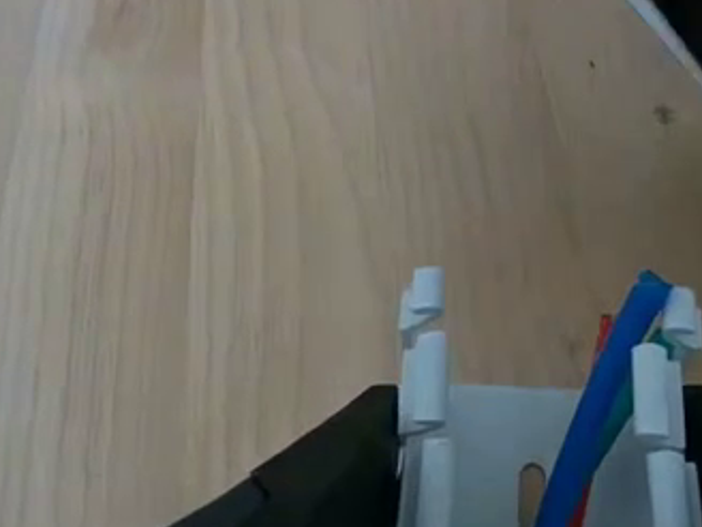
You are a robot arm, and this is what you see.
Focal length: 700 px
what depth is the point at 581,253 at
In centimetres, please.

Maybe 14.2 centimetres.

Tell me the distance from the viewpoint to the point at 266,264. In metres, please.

0.152 metres.

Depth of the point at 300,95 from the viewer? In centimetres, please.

I'd say 17.3 centimetres.

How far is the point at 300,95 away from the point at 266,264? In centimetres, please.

roughly 4.6 centimetres

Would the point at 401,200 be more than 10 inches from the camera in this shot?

no

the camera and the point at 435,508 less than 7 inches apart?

yes

